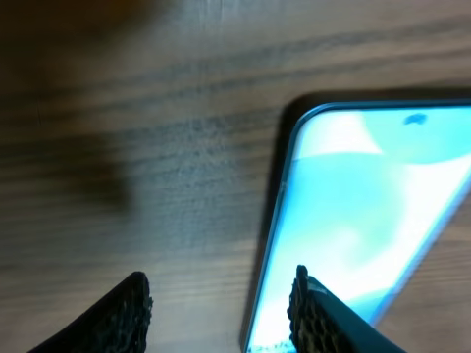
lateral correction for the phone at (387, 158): right
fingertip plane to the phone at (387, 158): 23 millimeters
